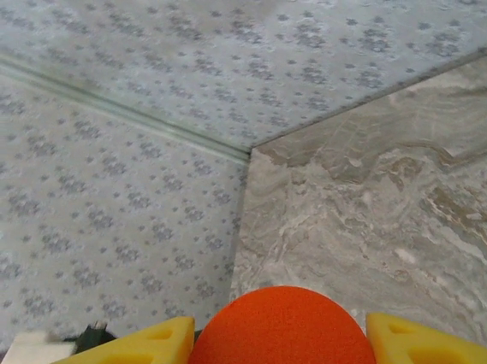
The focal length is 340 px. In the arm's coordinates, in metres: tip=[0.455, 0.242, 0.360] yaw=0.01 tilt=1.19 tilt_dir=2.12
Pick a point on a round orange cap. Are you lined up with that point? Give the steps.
Round orange cap: at (282, 350)
Going straight down, the gripper lands at: (278, 331)
Offset right in the image ≈ 0.009 m
Offset up in the image ≈ -0.005 m
Image right, in the arm's axes = (cos(yaw), sin(yaw)) = (cos(0.01), sin(0.01)) = (1.000, 0.010)
Image up, in the arm's axes = (-sin(yaw), cos(yaw)) = (-0.010, 1.000)
Move = offset right × image right + offset up × image up = 0.009 × (1.000, 0.010) + (-0.005) × (-0.010, 1.000) = (0.009, -0.005) m
Goal = tip + move = (0.455, 0.242) + (0.009, -0.005) = (0.464, 0.237) m
Distance to move = √(0.009² + (-0.005)²) = 0.010 m
Lined up (within 0.02 m)? 0.010 < 0.02, so yes
